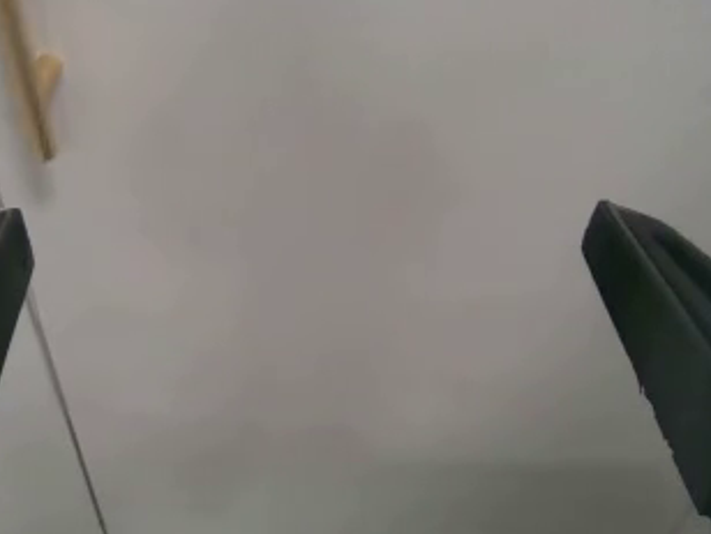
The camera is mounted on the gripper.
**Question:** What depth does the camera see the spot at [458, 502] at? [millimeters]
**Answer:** 485 mm.

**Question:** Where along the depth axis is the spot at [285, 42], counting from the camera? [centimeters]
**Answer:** 26 cm.

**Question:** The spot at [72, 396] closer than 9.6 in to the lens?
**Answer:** Nope.

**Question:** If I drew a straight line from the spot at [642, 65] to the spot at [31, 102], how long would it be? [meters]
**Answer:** 0.22 m.

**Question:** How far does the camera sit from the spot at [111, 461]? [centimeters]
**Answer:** 45 cm.

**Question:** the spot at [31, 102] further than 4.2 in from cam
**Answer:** Yep.

